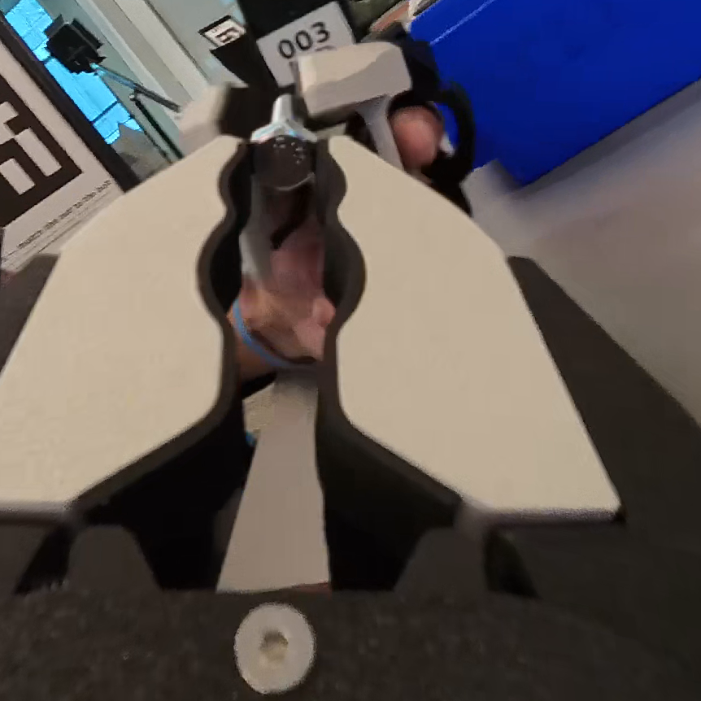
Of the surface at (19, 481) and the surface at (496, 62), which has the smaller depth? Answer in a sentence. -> It's the surface at (19, 481).
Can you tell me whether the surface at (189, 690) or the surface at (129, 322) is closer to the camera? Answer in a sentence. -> The surface at (189, 690) is closer to the camera.
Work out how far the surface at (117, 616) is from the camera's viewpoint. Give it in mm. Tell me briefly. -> Somewhere near 56 millimeters.
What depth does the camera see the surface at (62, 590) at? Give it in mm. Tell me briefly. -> Maybe 62 millimeters.
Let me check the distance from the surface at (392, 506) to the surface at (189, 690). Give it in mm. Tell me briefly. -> Estimated: 29 millimeters.
